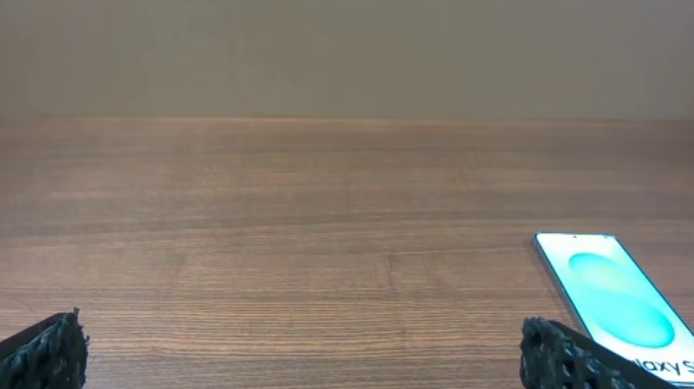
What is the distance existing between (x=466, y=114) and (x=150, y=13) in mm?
428

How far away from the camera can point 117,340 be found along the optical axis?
11.84 inches

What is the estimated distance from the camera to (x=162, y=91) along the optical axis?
59.0cm

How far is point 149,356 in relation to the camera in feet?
0.96

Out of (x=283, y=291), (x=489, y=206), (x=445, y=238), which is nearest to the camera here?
(x=283, y=291)

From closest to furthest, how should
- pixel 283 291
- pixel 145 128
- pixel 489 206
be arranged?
pixel 283 291, pixel 489 206, pixel 145 128

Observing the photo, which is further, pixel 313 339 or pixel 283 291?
pixel 283 291

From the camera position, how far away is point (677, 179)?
1.746 feet

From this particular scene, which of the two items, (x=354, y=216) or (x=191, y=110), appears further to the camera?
(x=191, y=110)

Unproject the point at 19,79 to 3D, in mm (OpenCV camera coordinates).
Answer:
(-422, -147, 563)

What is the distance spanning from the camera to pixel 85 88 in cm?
57.8

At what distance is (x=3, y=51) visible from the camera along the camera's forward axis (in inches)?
21.33

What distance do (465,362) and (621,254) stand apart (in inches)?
7.22

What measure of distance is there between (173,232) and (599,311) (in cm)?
33.7

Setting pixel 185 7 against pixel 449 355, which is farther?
pixel 185 7

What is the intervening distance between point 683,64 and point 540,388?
707mm

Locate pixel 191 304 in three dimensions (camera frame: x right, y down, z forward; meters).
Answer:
(-0.112, 0.079, 0.332)

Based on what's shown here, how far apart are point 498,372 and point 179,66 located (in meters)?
0.49

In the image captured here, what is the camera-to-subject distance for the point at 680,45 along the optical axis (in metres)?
0.62

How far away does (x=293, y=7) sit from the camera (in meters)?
0.55

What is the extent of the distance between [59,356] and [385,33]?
553mm

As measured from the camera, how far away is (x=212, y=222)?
0.42m

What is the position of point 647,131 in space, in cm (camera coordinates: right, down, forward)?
(39.5, -8.4, 64.1)
